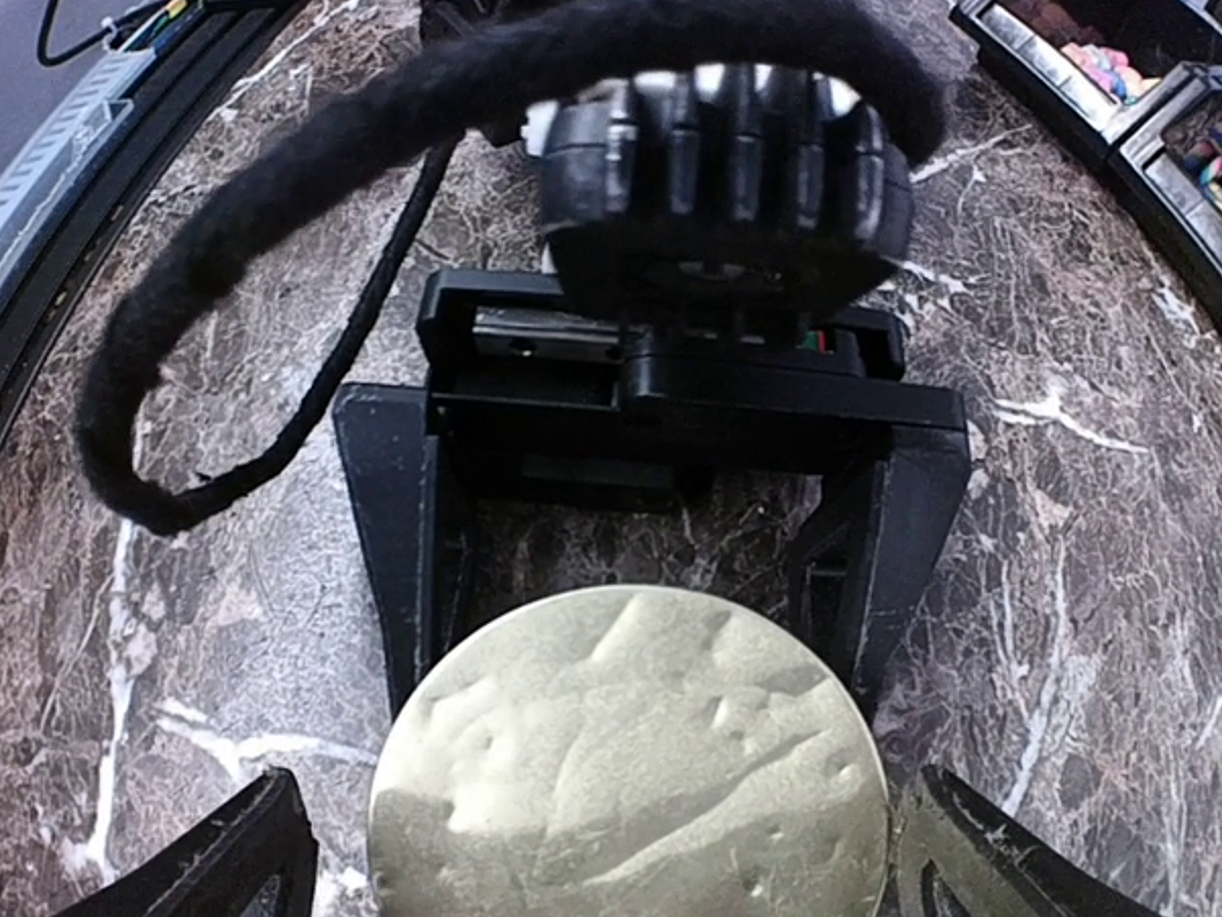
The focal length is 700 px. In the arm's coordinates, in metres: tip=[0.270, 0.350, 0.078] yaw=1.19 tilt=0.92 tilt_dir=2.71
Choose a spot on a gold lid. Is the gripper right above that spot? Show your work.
Gold lid: at (632, 769)
Spot straight below the gripper: (604, 818)
Offset right in the picture ≈ 0.005 m
Offset up in the picture ≈ 0.007 m
Picture right, in the arm's axes = (cos(yaw), sin(yaw)) = (cos(1.19), sin(1.19)) = (0.372, 0.928)
Picture up, in the arm's axes = (-sin(yaw), cos(yaw)) = (-0.928, 0.372)
Move = offset right × picture right + offset up × picture up = 0.005 × (0.372, 0.928) + 0.007 × (-0.928, 0.372) = (-0.005, 0.007) m
New position = tip + move = (0.270, 0.350) + (-0.005, 0.007) = (0.265, 0.357) m
Length of the move = √((-0.005)² + 0.007²) = 0.009 m
Lined up (within 0.02 m)? 0.009 < 0.02, so yes
